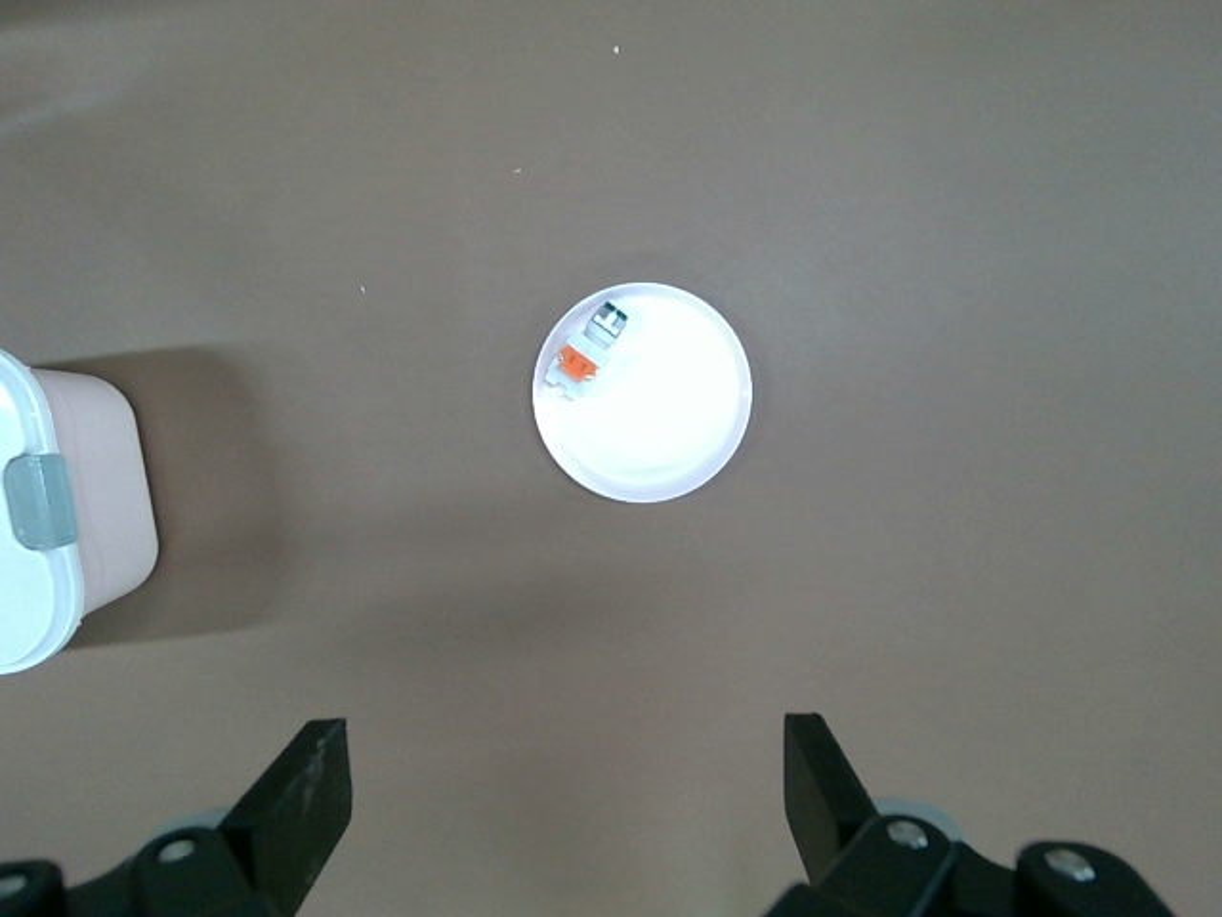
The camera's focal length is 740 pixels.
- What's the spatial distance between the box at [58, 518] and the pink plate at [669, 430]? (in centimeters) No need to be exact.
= 46
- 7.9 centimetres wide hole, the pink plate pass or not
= No
